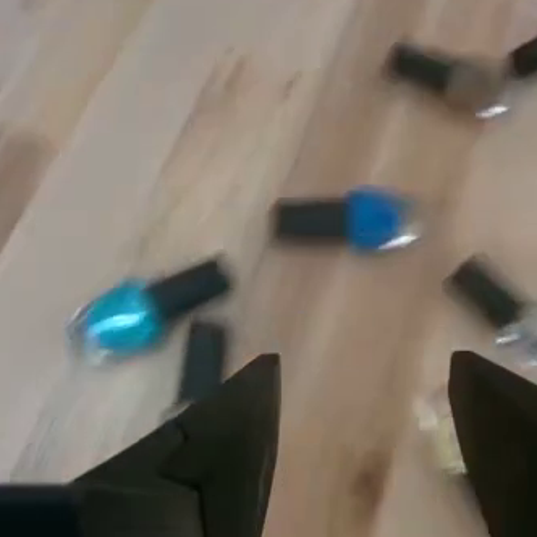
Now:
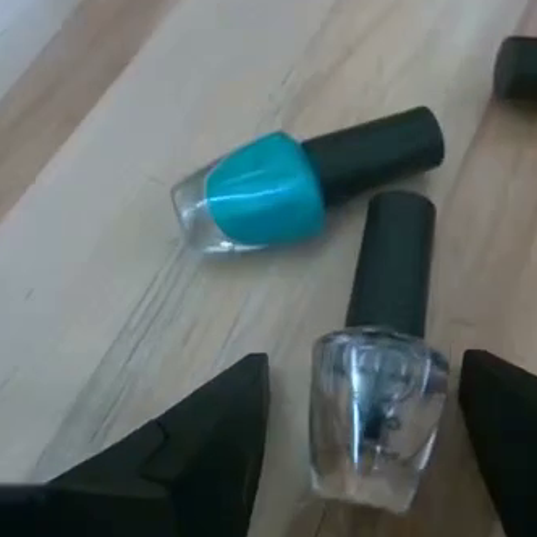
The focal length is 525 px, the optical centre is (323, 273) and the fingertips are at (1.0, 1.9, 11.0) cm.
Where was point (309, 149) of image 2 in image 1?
[151, 291]
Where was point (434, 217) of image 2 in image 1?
[223, 333]
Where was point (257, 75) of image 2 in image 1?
[116, 223]
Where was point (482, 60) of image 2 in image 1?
[264, 208]
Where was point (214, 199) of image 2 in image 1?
[94, 329]
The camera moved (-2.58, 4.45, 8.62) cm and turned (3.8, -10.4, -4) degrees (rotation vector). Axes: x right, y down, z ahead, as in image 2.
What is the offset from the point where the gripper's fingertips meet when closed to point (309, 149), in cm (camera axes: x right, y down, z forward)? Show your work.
Same point in image 1: (151, 291)
Lens distortion: small
Without the rotation = (151, 291) rotated by (-3.8, 10.4, 4) degrees = (249, 316)
Parallax in y = 316 - 149 = 167 px
Pixels from centre = 316 - 273 = 43 px
Depth = (focal length * move down - pixels from centre * move ahead) / parallax = (525 * 4.45 - 43 * 8.62) / 167 = (2336.25 - 370.66) / 167 = 1965.59 / 167 = 11.8 cm
Right of the camera = (x - centre x) * depth / focal length = (309 - 323) * 11.8 / 525 = -0.3 cm
Down from the camera = (y - centre y) * depth / focal length = (149 - 273) * 11.8 / 525 = -2.8 cm
From the fingertips = (right, down, depth) - fingertips = (-0.3, -2.8, 11.8) - (1.0, 1.9, 11.0) = (-1.3, -4.7, 0.8) cm
Would closing now pinch that exact spot? no
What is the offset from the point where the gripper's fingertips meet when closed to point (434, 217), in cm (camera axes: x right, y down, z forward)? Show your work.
Same point in image 1: (223, 333)
Lens distortion: small
Without the rotation = (223, 333) rotated by (-3.8, 10.4, 4) degrees = (314, 363)
Parallax in y = 363 - 217 = 146 px
Pixels from centre = 363 - 273 = 90 px
Depth = (focal length * move down - pixels from centre * move ahead) / parallax = (525 * 4.45 - 90 * 8.62) / 146 = (2336.25 - 775.8) / 146 = 1560.45 / 146 = 10.7 cm
Right of the camera = (x - centre x) * depth / focal length = (434 - 323) * 10.7 / 525 = 2.3 cm
Down from the camera = (y - centre y) * depth / focal length = (217 - 273) * 10.7 / 525 = -1.1 cm
From the fingertips = (right, down, depth) - fingertips = (2.3, -1.1, 10.7) - (1.0, 1.9, 11.0) = (1.3, -3.0, -0.3) cm
Would closing now pinch that exact spot? no
